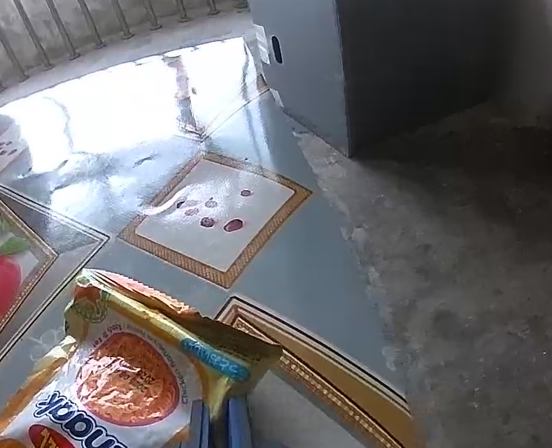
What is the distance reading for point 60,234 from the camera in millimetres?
195

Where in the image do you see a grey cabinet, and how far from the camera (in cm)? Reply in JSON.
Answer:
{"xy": [367, 50], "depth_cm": 80.9}

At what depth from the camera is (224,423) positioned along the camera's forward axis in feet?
0.35

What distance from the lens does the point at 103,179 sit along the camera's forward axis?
0.725 feet

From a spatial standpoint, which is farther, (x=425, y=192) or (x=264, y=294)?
(x=425, y=192)

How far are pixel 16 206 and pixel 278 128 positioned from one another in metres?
0.16

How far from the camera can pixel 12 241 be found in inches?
7.87

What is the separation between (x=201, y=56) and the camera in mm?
316

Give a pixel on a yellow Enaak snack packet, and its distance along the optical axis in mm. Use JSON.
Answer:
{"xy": [108, 407], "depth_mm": 115}

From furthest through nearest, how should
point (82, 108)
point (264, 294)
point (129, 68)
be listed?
point (129, 68)
point (82, 108)
point (264, 294)

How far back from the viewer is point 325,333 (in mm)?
140

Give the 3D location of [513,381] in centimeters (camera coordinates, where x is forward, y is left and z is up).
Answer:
(56.5, -37.9, -22.2)

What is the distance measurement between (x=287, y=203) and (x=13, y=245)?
143mm

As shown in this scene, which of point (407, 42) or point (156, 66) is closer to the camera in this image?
point (156, 66)

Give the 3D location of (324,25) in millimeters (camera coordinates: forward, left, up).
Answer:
(779, -103, 392)

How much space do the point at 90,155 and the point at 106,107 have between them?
0.202 feet

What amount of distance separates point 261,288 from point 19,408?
0.323 feet

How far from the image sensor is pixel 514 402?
0.54m

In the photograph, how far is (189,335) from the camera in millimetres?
123
